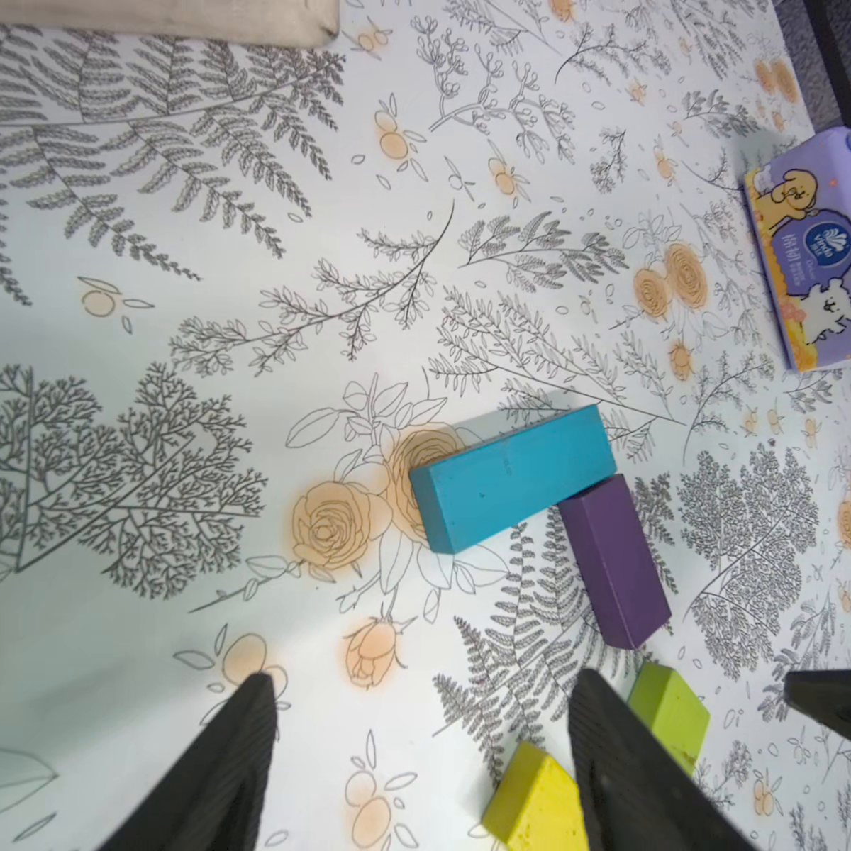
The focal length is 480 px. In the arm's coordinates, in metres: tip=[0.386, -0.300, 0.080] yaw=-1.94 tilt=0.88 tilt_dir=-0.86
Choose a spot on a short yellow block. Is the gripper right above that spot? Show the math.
Short yellow block: at (533, 817)
Where the gripper would land: (318, 651)
Offset right in the image ≈ 0.071 m
Offset up in the image ≈ -0.050 m
Image right, in the arm's axes = (cos(yaw), sin(yaw)) = (cos(-1.94), sin(-1.94)) = (-0.361, -0.933)
Image up, in the arm's axes = (-sin(yaw), cos(yaw)) = (0.933, -0.361)
Move = offset right × image right + offset up × image up = 0.071 × (-0.361, -0.933) + (-0.050) × (0.933, -0.361) = (-0.072, -0.048) m
New position = tip + move = (0.386, -0.300) + (-0.072, -0.048) = (0.314, -0.348) m
Distance to move = √((-0.072)² + (-0.048)²) = 0.087 m
Lined up (within 0.02 m)? 0.087 ≥ 0.02, so no
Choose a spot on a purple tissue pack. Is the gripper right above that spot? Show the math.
Purple tissue pack: at (841, 243)
Where the gripper would land: (318, 651)
Offset right in the image ≈ 0.301 m
Offset up in the image ≈ 0.202 m
Image right, in the arm's axes = (cos(yaw), sin(yaw)) = (cos(-1.94), sin(-1.94)) = (-0.361, -0.933)
Image up, in the arm's axes = (-sin(yaw), cos(yaw)) = (0.933, -0.361)
Move = offset right × image right + offset up × image up = 0.301 × (-0.361, -0.933) + 0.202 × (0.933, -0.361) = (0.080, -0.354) m
New position = tip + move = (0.386, -0.300) + (0.080, -0.354) = (0.466, -0.654) m
Distance to move = √(0.080² + (-0.354)²) = 0.363 m
Lined up (within 0.02 m)? 0.363 ≥ 0.02, so no
